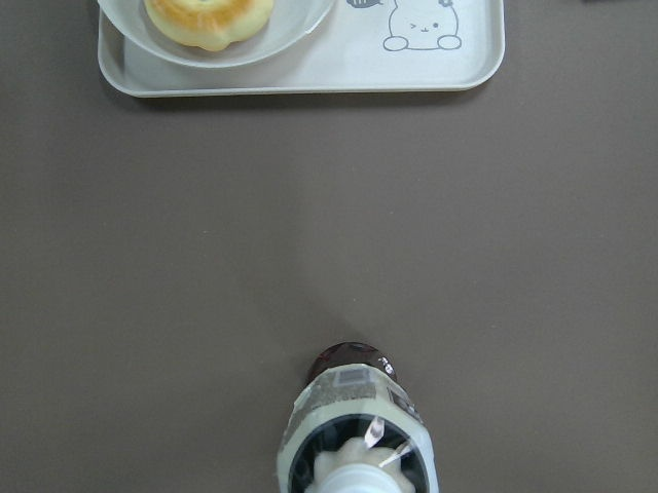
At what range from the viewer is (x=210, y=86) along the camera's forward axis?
0.37m

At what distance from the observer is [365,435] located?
17.8 centimetres

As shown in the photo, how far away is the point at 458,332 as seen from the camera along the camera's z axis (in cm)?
35.0

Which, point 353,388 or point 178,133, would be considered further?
point 178,133

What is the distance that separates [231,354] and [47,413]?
0.474 ft

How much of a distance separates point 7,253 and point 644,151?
0.49 metres

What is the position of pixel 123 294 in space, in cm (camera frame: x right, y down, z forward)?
(-15.6, 3.7, 35.9)

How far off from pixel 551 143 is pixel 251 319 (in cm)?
26.3

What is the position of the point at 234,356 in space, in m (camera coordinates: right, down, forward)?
(-0.071, 0.083, 0.353)

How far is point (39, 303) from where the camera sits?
1.183ft

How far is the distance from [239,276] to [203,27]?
0.18m

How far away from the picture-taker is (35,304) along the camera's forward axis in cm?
36.1

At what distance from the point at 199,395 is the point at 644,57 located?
0.42 meters

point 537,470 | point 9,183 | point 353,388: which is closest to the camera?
point 353,388

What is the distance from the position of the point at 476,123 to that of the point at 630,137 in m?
0.12

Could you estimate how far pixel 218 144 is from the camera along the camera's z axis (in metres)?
0.37

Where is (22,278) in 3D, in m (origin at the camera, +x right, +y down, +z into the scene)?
(-0.236, 0.026, 0.363)

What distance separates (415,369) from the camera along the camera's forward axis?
349 millimetres

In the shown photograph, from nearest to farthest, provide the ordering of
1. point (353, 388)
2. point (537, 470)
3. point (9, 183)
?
1. point (353, 388)
2. point (537, 470)
3. point (9, 183)

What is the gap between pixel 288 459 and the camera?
0.18m

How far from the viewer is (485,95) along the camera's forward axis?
0.36 metres

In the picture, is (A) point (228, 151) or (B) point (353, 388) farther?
(A) point (228, 151)
